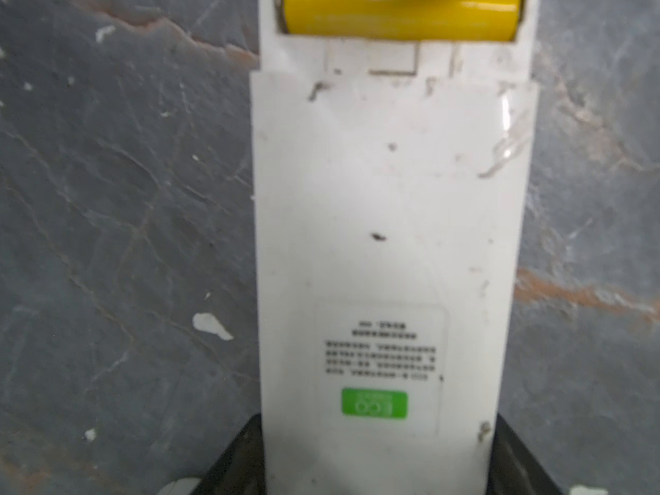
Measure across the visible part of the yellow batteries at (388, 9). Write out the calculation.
Physical size ≈ 4.5 cm
Opposite edges: (277, 6), (520, 14)
Size in pixels = √((520 − 277)² + (14 − 6)²) = 243 px
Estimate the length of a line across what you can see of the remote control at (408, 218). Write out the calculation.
Physical size ≈ 5.5 cm
Opposite edges: (255, 212), (522, 224)
Size in pixels = √((522 − 255)² + (224 − 212)²) = 267 px
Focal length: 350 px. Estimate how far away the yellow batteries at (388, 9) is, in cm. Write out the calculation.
Distance from the camera = focal length × physical size ÷ size in pixels = 350 × 4.5 ÷ 243 = 6.5 cm
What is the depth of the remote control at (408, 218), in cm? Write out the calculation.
Distance from the camera = focal length × physical size ÷ size in pixels = 350 × 5.5 ÷ 267 = 7.2 cm
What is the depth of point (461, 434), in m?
0.080
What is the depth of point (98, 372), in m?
0.101
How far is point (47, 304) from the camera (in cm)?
9.7
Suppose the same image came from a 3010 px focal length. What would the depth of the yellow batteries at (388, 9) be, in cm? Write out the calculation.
Distance from the camera = focal length × physical size ÷ size in pixels = 3010 × 4.5 ÷ 243 = 55.7 cm
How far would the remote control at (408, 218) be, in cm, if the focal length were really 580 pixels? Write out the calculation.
Distance from the camera = focal length × physical size ÷ size in pixels = 580 × 5.5 ÷ 267 = 11.9 cm
